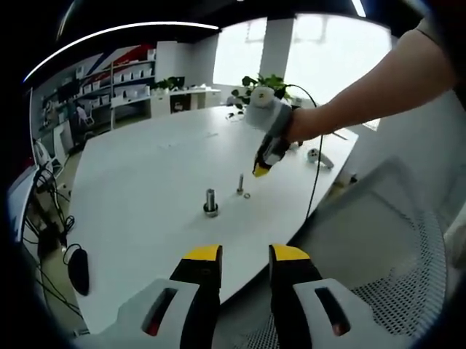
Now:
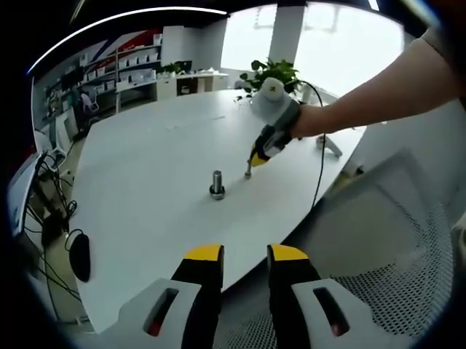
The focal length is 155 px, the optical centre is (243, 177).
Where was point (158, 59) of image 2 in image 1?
[152, 75]
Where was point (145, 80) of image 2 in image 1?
[139, 96]
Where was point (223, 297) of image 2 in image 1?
[222, 309]
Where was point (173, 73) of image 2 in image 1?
[167, 89]
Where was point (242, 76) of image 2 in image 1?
[233, 92]
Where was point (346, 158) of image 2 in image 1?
[338, 169]
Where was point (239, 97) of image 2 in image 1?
[231, 114]
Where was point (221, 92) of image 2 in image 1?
[214, 109]
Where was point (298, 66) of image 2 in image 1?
[288, 80]
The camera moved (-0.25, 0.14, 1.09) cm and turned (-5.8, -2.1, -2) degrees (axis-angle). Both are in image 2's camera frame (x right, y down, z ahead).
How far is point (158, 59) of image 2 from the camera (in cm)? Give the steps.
In image 1: (152, 75)
Lens distortion: too large to triangulate
Depth ≈ 331.9 cm
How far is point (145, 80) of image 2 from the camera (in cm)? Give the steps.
In image 1: (139, 96)
Lens distortion: too large to triangulate
Depth ≈ 219.0 cm
